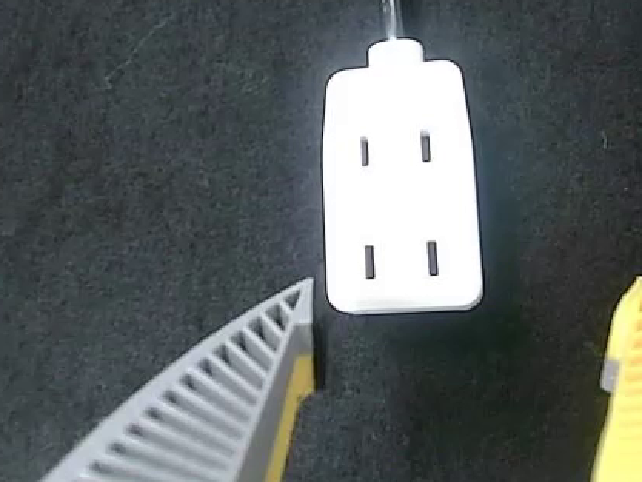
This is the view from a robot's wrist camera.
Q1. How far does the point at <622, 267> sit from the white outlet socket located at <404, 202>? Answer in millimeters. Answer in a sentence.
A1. The distance from the white outlet socket located at <404, 202> to the point at <622, 267> is 48 mm.

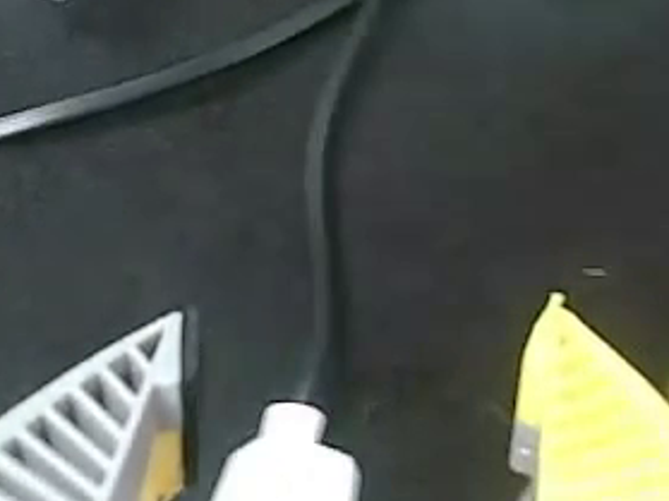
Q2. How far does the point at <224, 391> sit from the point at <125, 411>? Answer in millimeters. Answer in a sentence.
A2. The distance from the point at <125, 411> to the point at <224, 391> is 115 mm.

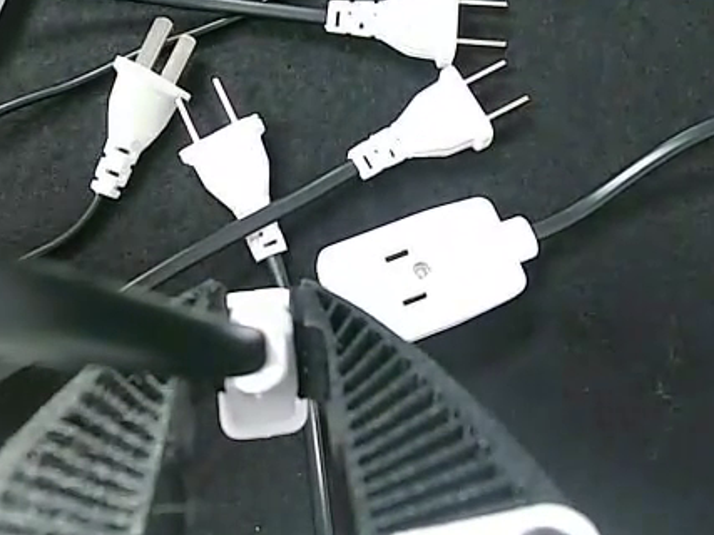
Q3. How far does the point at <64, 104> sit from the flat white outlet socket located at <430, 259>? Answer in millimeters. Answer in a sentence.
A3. The distance from the flat white outlet socket located at <430, 259> to the point at <64, 104> is 122 mm.

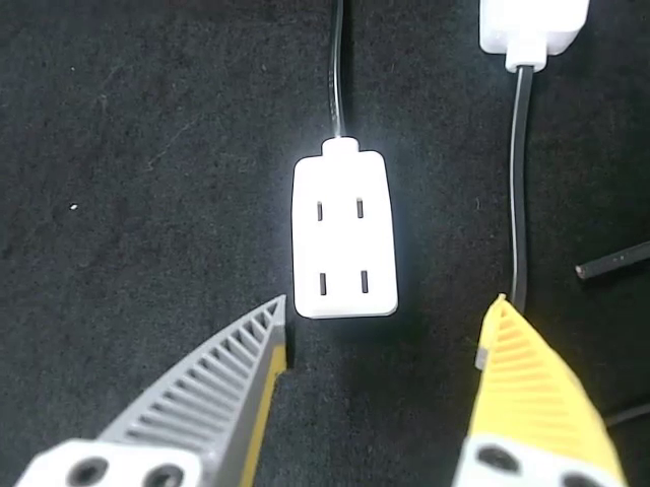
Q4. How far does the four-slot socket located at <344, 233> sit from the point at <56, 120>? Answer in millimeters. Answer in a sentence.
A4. The distance from the point at <56, 120> to the four-slot socket located at <344, 233> is 119 mm.

